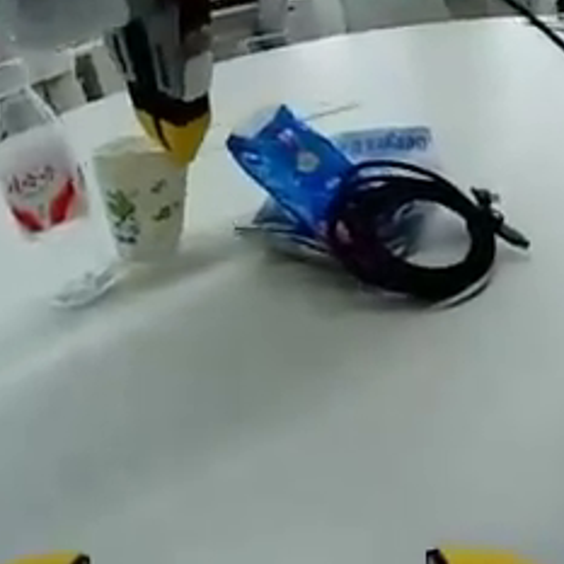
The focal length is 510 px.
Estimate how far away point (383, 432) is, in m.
0.22
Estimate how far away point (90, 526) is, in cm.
21.0
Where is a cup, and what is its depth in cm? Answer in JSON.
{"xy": [141, 185], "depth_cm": 32.8}
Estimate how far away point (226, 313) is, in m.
0.31
